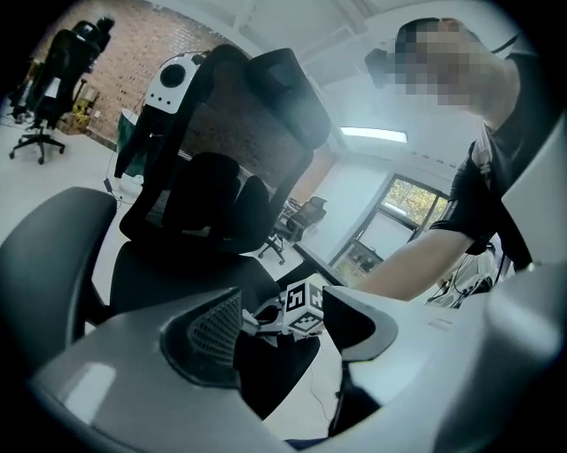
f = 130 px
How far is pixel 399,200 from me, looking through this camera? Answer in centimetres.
Around 213.0 centimetres.

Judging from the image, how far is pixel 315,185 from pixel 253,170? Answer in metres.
Around 3.094 metres.

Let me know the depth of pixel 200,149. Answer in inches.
Depth: 10.7 inches.

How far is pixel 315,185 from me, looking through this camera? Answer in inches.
128.1 inches.

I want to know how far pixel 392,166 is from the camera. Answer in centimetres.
Approximately 211.9 centimetres.

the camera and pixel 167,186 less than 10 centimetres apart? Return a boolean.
false

